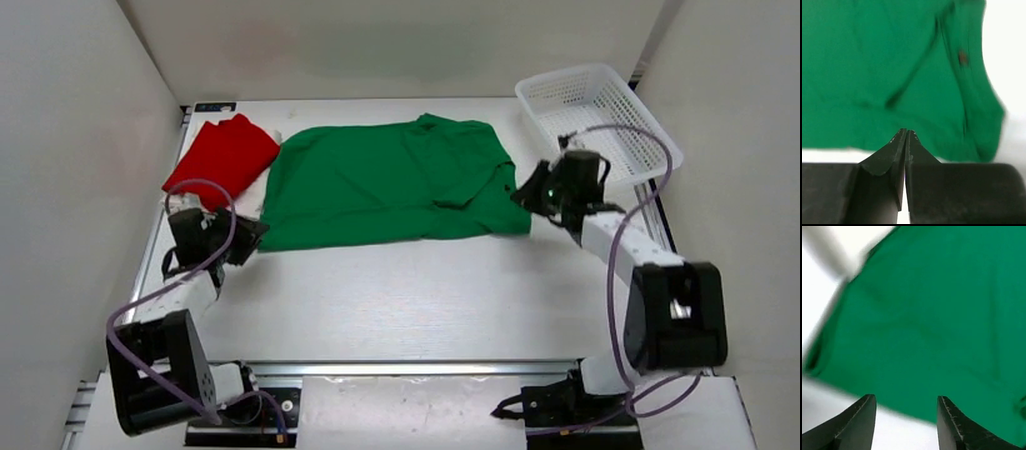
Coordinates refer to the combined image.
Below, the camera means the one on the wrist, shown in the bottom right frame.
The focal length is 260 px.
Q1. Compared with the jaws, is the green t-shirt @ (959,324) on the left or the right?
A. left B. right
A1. B. right

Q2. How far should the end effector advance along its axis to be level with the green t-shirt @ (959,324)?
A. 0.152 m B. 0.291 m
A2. A. 0.152 m

